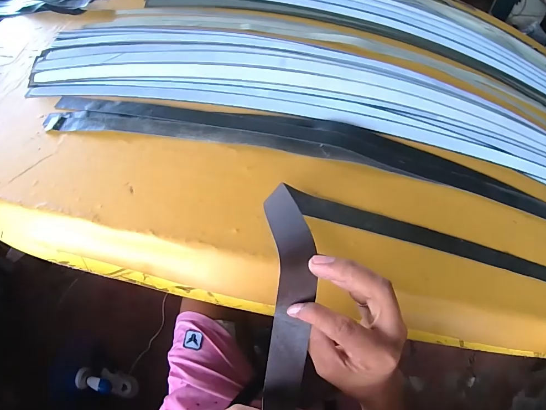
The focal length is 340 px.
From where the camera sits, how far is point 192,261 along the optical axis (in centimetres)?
41.0

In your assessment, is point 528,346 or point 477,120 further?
point 477,120

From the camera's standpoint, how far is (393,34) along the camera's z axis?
26.58 inches

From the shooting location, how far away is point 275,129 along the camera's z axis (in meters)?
0.500

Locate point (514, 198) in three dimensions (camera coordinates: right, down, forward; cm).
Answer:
(42.1, -2.9, 48.7)

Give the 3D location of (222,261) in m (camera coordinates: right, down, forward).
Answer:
(-0.062, 0.069, 0.409)

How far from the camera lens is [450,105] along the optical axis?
528 millimetres

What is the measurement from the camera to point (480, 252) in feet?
1.409

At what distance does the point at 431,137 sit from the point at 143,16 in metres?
0.660

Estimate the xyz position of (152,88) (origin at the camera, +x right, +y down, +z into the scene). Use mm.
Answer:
(-196, -199, 517)

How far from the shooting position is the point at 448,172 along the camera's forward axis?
1.617 ft

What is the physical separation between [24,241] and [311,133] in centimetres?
47.3

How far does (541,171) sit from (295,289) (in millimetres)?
594

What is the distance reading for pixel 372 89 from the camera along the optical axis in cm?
52.6

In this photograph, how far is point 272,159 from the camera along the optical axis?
1.557ft

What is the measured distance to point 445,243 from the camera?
0.435 m

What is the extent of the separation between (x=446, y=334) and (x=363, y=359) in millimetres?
257

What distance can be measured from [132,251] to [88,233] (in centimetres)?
7.2

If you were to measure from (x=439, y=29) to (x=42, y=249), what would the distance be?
89.6 cm
